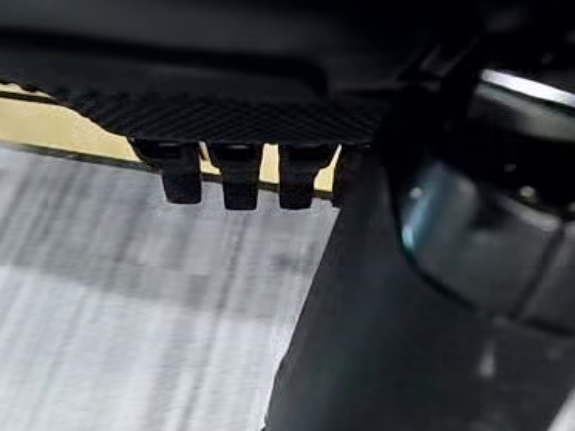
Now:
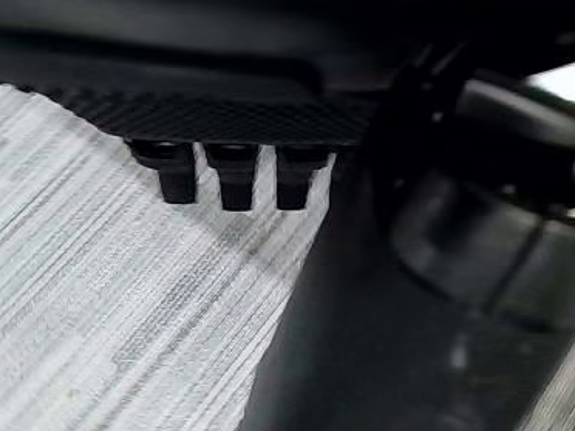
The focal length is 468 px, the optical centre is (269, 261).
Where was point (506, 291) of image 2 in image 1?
on the gripper
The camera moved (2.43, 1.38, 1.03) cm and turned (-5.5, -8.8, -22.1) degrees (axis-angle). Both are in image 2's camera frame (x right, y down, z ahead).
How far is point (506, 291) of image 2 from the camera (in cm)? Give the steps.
Same point in image 1: it moves with the camera, so can't triangulate
Estimated depth ≈ 4.9 cm
